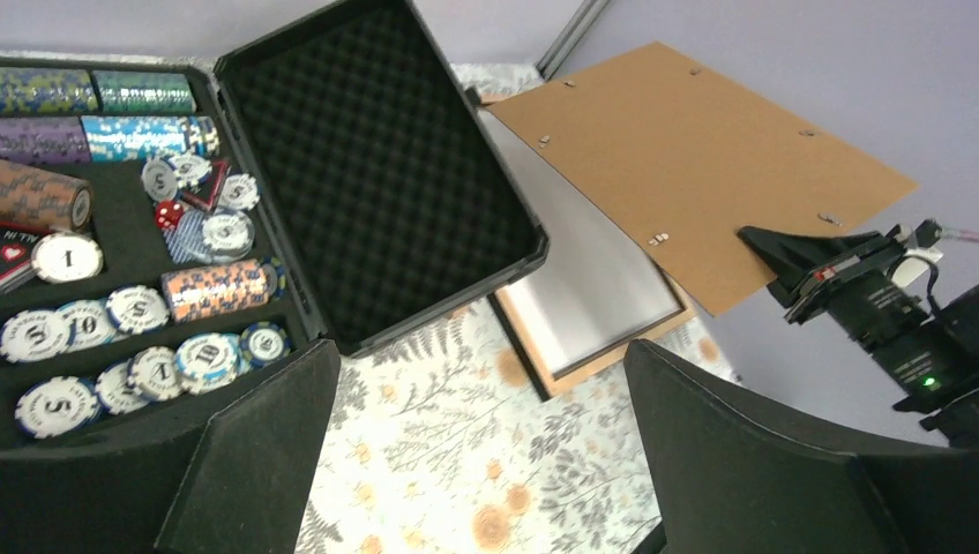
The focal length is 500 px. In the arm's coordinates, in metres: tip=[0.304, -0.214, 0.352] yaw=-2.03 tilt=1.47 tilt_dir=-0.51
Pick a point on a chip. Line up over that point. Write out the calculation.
Chip: at (59, 403)
Spot straight below the gripper: (283, 509)
Offset right in the picture ≈ -0.159 m
Offset up in the picture ≈ 0.045 m
Picture right, in the arm's axes = (cos(yaw), sin(yaw)) = (cos(-2.03), sin(-2.03)) = (-0.443, -0.896)
Picture up, in the arm's axes = (-sin(yaw), cos(yaw)) = (0.896, -0.443)
Move = offset right × picture right + offset up × picture up = -0.159 × (-0.443, -0.896) + 0.045 × (0.896, -0.443) = (0.111, 0.123) m
New position = tip + move = (0.304, -0.214) + (0.111, 0.123) = (0.415, -0.091) m
Length of the move = √(0.111² + 0.123²) = 0.166 m
Lined up before the move (within 0.02 m)? 0.166 ≥ 0.02, so no
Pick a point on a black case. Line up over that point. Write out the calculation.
Black case: at (402, 230)
Spot straight below the gripper: (283, 509)
Offset right in the picture ≈ 0.033 m
Offset up in the picture ≈ 0.216 m
Picture right, in the arm's axes = (cos(yaw), sin(yaw)) = (cos(-2.03), sin(-2.03)) = (-0.443, -0.896)
Picture up, in the arm's axes = (-sin(yaw), cos(yaw)) = (0.896, -0.443)
Move = offset right × picture right + offset up × picture up = 0.033 × (-0.443, -0.896) + 0.216 × (0.896, -0.443) = (0.179, -0.125) m
New position = tip + move = (0.304, -0.214) + (0.179, -0.125) = (0.483, -0.339) m
Length of the move = √(0.179² + (-0.125)²) = 0.218 m
Lined up before the move (within 0.02 m)? 0.218 ≥ 0.02, so no
